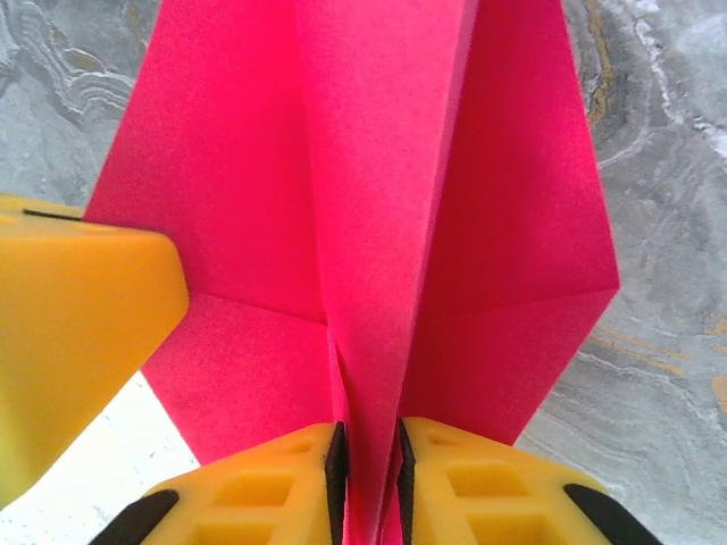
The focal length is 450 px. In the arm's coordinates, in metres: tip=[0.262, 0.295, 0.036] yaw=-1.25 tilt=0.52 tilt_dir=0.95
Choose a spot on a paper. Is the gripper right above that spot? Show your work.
Paper: pixel (367, 175)
Where the gripper would land: (370, 440)
Error right in the image ≈ 0.007 m
Error up in the image ≈ 0.052 m
Image right, in the arm's axes = (cos(yaw), sin(yaw)) = (cos(-1.25), sin(-1.25)) = (0.315, -0.949)
Image up, in the arm's axes = (-sin(yaw), cos(yaw)) = (0.949, 0.315)
Move = error right × image right + error up × image up = 0.007 × (0.315, -0.949) + 0.052 × (0.949, 0.315) = (0.052, 0.010) m
Goal = tip + move = (0.262, 0.295) + (0.052, 0.010) = (0.314, 0.305) m
Distance to move = √(0.052² + 0.010²) = 0.053 m
Lined up (within 0.02 m)? 0.053 ≥ 0.02, so no
